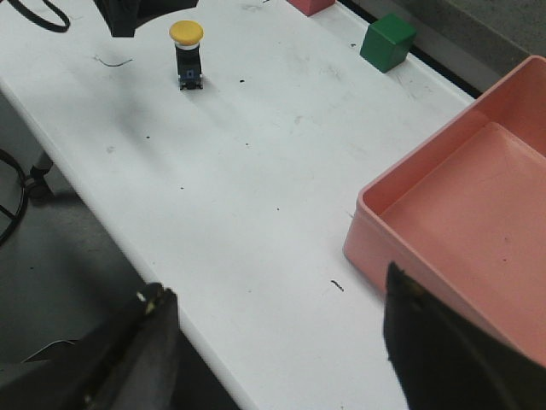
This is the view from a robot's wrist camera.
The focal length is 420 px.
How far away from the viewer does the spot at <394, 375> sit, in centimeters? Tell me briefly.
About 37.4 cm.
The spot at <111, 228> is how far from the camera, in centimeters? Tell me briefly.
Roughly 42.5 cm from the viewpoint.
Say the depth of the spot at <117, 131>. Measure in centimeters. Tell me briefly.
I'd say 48.5 cm.
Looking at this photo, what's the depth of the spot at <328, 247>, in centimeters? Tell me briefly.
The spot at <328, 247> sits about 43.5 cm away.
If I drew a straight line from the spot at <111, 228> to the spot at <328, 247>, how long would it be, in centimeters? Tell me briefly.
Roughly 22.1 cm.
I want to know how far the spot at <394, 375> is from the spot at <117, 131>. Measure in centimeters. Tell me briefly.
The distance is about 38.4 cm.
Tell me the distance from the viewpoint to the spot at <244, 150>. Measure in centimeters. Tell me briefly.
That's 49.1 cm.
